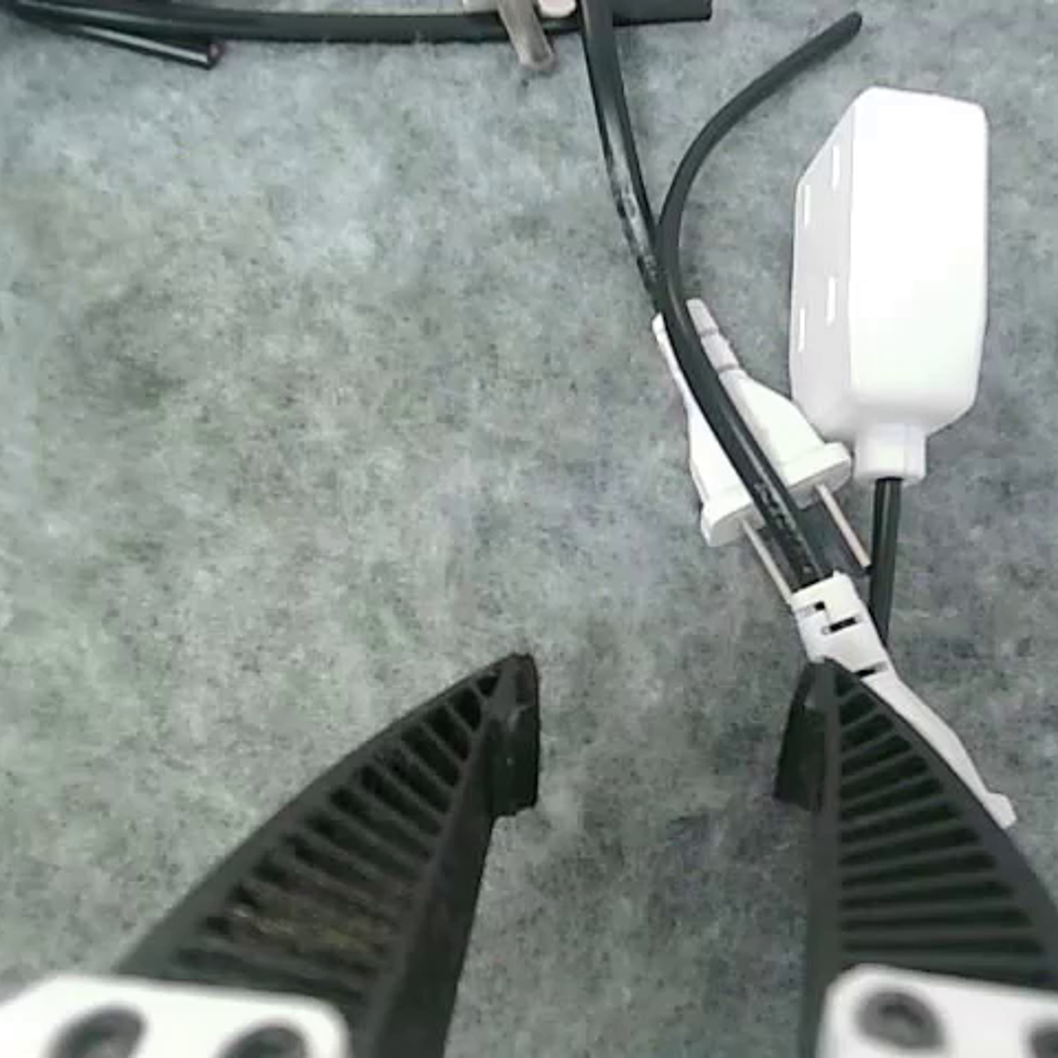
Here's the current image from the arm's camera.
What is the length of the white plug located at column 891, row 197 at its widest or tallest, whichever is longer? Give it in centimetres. 5.4
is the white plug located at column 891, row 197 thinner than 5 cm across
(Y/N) Y
